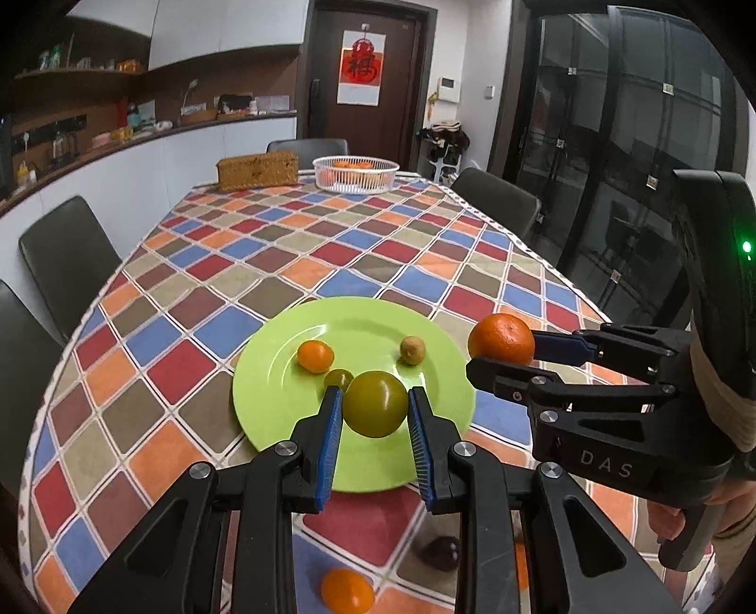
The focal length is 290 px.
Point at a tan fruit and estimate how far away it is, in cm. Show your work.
Pixel: (412, 350)
Edges: (412, 336), (412, 366)
Span in the image = 366 - 336 = 30 px
True span ~ 2.9 cm
Distance from the camera = focal length * true span / span in the image = 290 * 2.9 / 30 = 28.0 cm
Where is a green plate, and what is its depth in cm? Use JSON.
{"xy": [279, 388], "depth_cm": 24.3}
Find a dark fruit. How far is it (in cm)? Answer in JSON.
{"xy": [442, 553], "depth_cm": 13.8}
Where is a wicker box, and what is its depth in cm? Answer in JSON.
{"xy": [258, 171], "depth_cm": 72.3}
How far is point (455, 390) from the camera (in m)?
0.25
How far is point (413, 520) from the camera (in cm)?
17.2
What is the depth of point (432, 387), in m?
0.26
